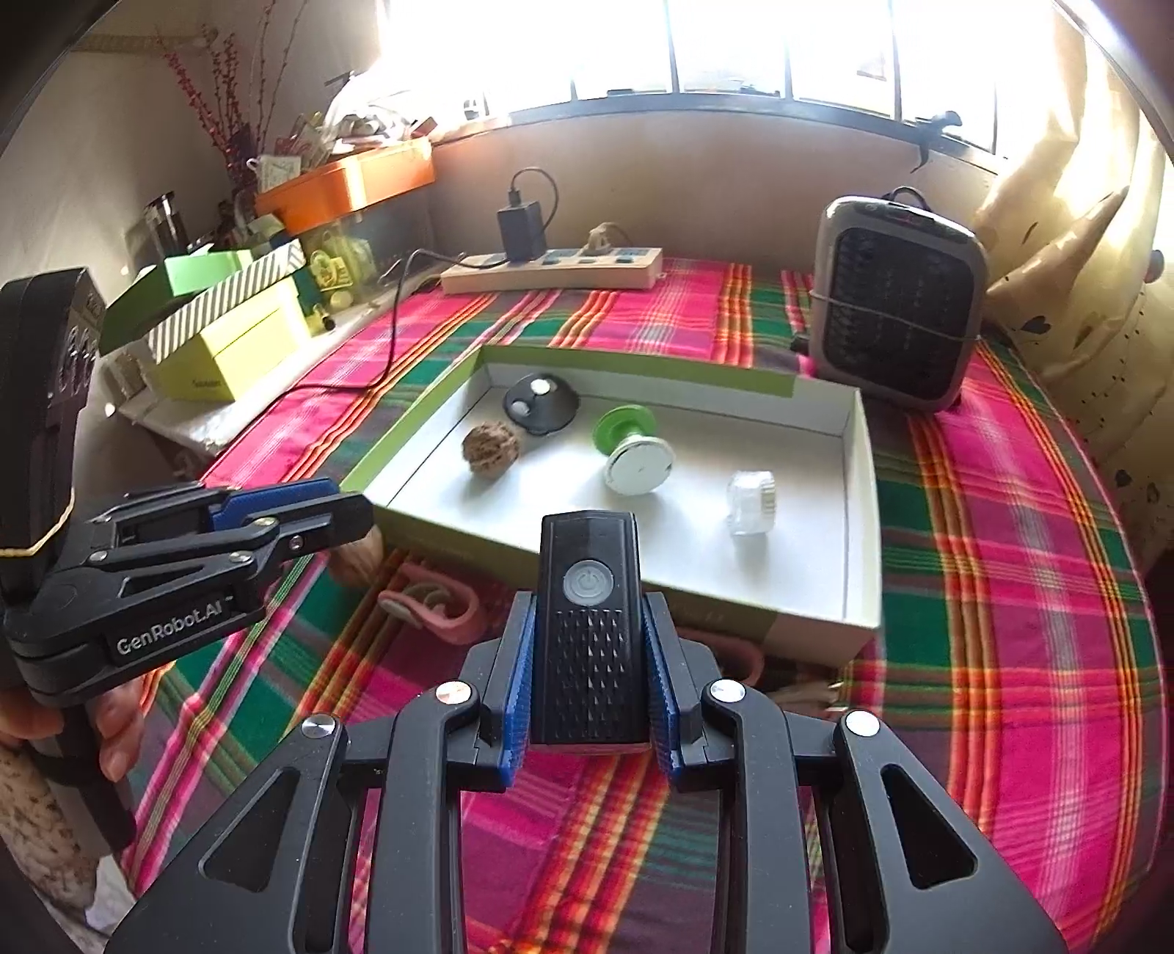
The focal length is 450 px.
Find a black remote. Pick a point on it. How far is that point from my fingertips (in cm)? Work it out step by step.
Where the fingertips would meet: pixel (587, 616), depth ≈ 12.9 cm
Black remote: pixel (588, 647), depth ≈ 10.2 cm
Ahead = object depth − fingertip depth = 10.2 − 12.9 = -2.7 cm
Right of the fingertips ≈ 0.0 cm
Down from the fingertips ≈ 0.0 cm
Straight-line distance = √(ahead² + right² + down²) = √((-2.7)² + 0.0² + 0.0²) = 2.7 cm
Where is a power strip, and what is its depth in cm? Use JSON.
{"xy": [625, 266], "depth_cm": 40.9}
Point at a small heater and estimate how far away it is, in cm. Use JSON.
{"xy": [899, 289], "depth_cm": 20.0}
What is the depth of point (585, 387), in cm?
28.0
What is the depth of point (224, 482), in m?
0.286
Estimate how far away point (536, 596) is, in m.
0.115
